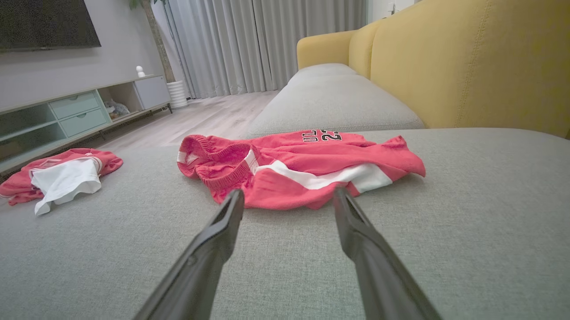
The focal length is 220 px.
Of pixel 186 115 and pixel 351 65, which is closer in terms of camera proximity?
pixel 351 65

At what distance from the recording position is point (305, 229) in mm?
228

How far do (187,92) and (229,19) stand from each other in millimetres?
1422

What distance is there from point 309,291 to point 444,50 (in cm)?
69.9

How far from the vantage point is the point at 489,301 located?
152 mm

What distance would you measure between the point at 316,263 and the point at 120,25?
3706 millimetres

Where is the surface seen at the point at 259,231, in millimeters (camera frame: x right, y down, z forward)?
(-27, 57, 235)

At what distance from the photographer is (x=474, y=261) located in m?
0.178

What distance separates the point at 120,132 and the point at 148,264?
287.9 centimetres

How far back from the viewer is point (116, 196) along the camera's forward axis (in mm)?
340

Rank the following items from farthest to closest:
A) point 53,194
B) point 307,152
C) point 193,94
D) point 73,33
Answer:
1. point 193,94
2. point 73,33
3. point 53,194
4. point 307,152

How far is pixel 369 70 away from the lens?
1.533 metres

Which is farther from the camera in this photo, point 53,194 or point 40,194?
point 40,194

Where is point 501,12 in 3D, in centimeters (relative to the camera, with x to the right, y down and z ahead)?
(44.9, -34.5, 42.2)

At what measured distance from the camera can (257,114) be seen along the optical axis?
2346mm

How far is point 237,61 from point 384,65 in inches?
123.14

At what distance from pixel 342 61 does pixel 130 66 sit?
266.8cm

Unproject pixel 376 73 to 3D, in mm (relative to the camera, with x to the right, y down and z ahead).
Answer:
(548, -631, 1309)

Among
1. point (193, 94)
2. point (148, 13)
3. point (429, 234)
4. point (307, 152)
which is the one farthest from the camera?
point (193, 94)

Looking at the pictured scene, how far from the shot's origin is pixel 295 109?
2.497ft

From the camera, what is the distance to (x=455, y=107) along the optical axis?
0.547 m

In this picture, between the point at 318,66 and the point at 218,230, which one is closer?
the point at 218,230

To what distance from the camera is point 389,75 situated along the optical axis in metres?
1.044
